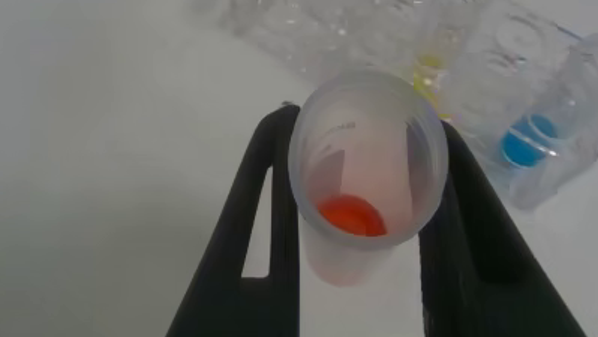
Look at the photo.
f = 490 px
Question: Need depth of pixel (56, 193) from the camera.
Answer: 314 mm

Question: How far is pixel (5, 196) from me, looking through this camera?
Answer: 315 mm

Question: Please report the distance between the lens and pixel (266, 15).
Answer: 367 mm

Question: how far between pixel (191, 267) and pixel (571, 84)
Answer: 236 mm

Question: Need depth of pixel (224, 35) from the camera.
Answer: 363 mm

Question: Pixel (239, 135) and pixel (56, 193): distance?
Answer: 122 mm

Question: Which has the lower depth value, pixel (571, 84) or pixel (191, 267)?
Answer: Pixel (571, 84)

